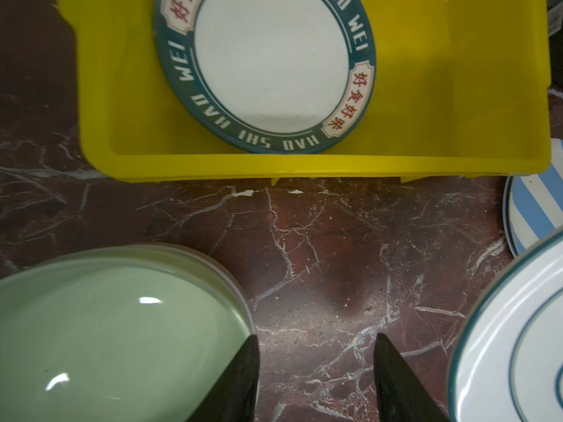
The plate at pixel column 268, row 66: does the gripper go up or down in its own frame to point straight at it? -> up
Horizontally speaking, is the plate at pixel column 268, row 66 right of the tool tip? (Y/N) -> N
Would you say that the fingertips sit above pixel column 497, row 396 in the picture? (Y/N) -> Y
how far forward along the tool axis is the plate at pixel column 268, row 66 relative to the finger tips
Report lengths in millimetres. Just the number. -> 207
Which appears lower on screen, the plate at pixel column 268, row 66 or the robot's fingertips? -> the robot's fingertips
